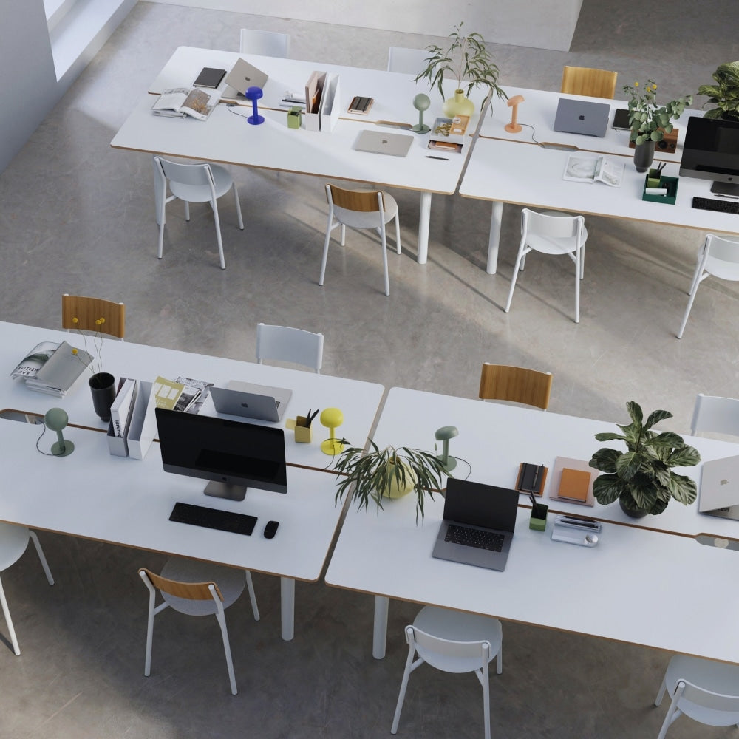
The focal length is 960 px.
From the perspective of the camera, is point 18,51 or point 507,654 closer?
point 507,654

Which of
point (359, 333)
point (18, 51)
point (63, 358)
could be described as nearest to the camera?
point (63, 358)

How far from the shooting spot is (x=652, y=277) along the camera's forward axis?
22.2 feet

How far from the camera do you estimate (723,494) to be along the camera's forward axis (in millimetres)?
4289

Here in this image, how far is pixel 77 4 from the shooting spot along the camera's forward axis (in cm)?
927

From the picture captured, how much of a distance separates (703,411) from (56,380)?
3.26 m

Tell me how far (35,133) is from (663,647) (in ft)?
21.4

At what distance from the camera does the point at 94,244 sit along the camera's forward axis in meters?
7.00

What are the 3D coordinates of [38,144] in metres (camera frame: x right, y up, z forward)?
(-2.71, 1.84, 7.88)

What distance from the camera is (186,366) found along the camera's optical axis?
16.4ft

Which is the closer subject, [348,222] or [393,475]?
[393,475]

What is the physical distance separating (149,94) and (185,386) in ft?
10.0

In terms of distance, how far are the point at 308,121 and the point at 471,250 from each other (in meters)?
1.48

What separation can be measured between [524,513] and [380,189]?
360 centimetres

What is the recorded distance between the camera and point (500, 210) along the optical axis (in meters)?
6.41

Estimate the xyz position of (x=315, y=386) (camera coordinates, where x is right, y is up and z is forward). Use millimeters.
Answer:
(-278, -89, 4934)

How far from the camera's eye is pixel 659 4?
10180mm

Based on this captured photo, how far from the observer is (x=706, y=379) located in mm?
6070

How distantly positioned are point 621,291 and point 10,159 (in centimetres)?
488

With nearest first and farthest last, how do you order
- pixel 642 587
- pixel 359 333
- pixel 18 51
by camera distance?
pixel 642 587, pixel 359 333, pixel 18 51

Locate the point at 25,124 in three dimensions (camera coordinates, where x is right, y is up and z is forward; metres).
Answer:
(-2.82, 2.00, 7.88)

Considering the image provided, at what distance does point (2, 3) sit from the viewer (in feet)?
24.0

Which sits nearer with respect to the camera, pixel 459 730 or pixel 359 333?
pixel 459 730
